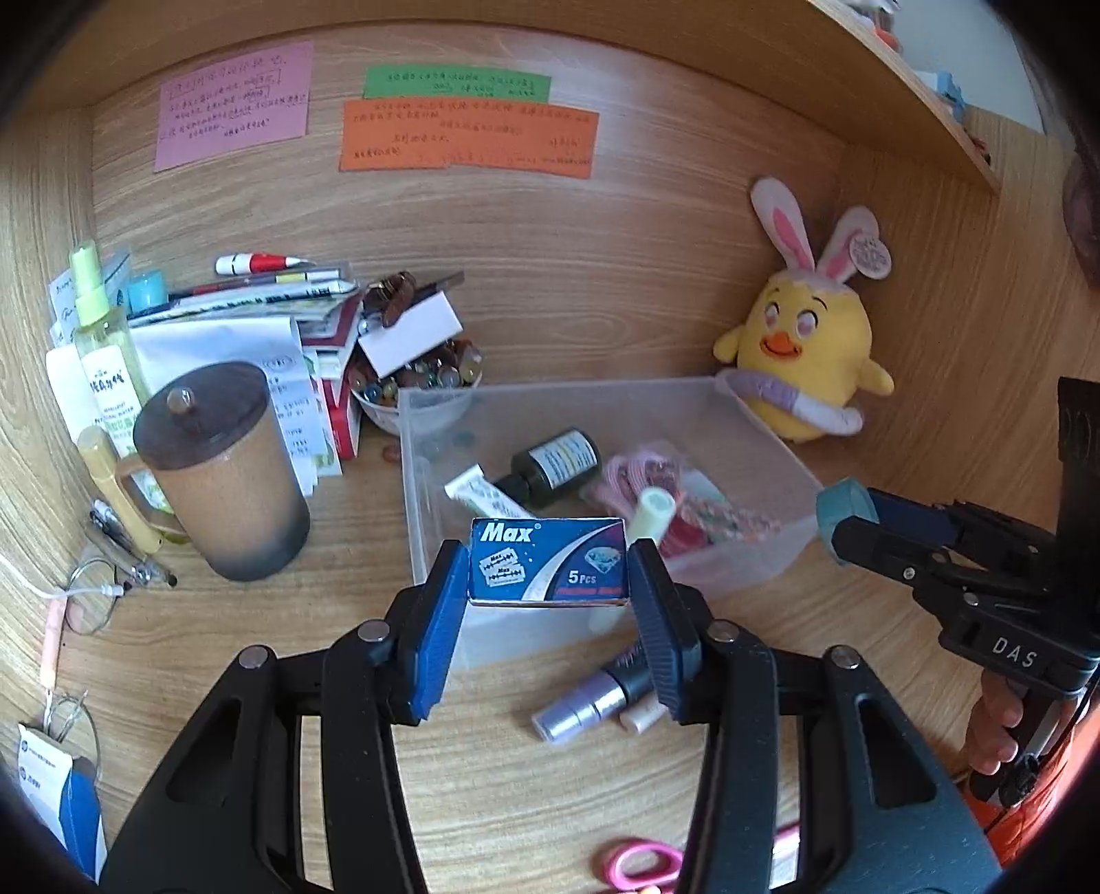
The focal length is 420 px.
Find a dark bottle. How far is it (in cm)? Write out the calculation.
Position in the image: (555, 467)
Edges: (534, 447), (562, 494)
Size in pixels = sqrt((562 - 534)^2 + (494 - 447)^2) = 55 px
Actual size: about 3.6 cm
Distance from the camera = focal length * actual size / size in pixels = 420 * 3.6 / 55 = 27.5 cm
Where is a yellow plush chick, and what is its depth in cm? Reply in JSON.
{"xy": [804, 333], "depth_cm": 33.9}
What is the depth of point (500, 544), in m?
0.12
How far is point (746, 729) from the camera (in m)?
0.05
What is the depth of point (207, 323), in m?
0.17
